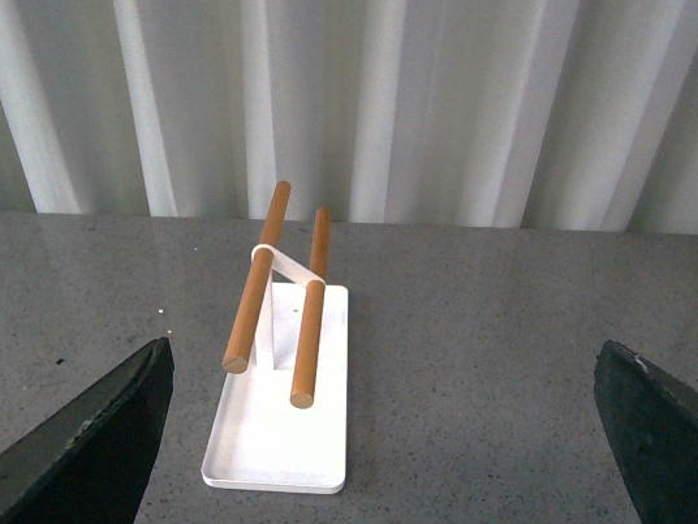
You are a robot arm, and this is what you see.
<question>Is the surface at (x=587, y=222) less than 200 centimeters out from the lens? (yes/no)</question>
<answer>yes</answer>
<question>Is the surface at (x=361, y=271) less than 100 centimeters out from the lens? (yes/no)</question>
<answer>yes</answer>
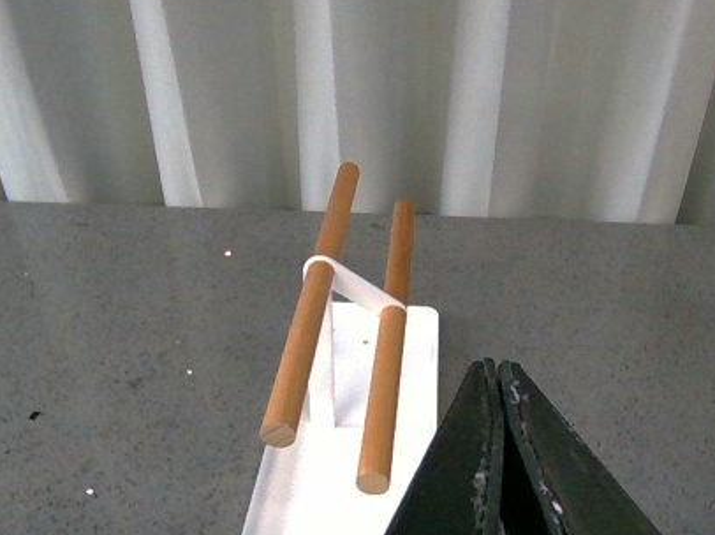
<question>Is the surface at (x=501, y=46) less than 100 centimeters out from the lens? (yes/no)</question>
<answer>yes</answer>
<question>Is the surface at (x=559, y=284) less than 26 centimeters out from the lens? (yes/no)</question>
<answer>no</answer>
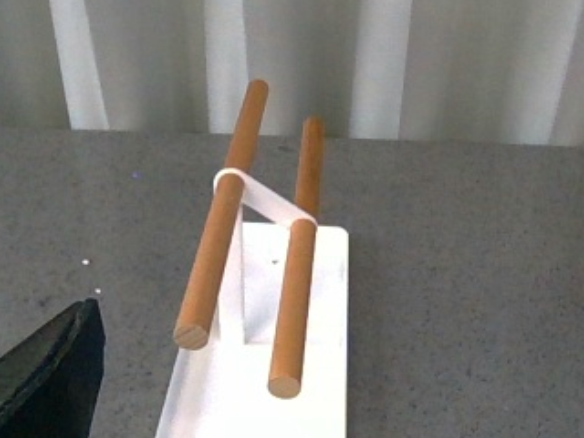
<question>Is the surface at (x=267, y=265) less than 77 centimeters out from the lens? (yes/no)</question>
<answer>yes</answer>
<question>Is the surface at (x=360, y=70) less than 39 centimeters out from the lens? (yes/no)</question>
<answer>no</answer>
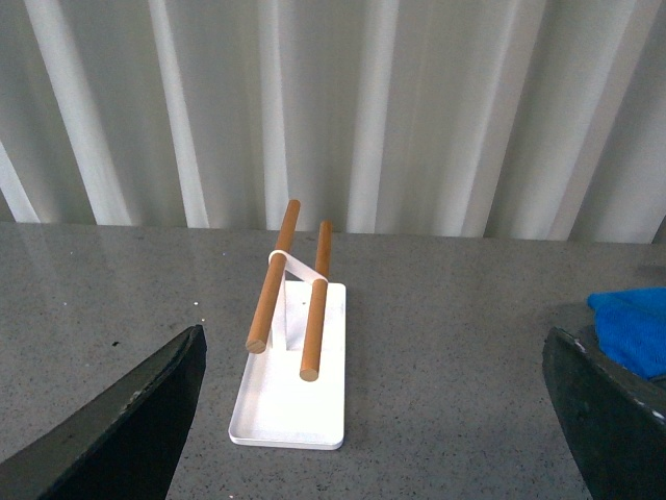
<question>Is the surface at (x=606, y=31) less than 77 centimeters out from the lens? (yes/no)</question>
<answer>yes</answer>
<question>Is the surface at (x=311, y=98) less than 48 centimeters out from the lens? (yes/no)</question>
<answer>no</answer>
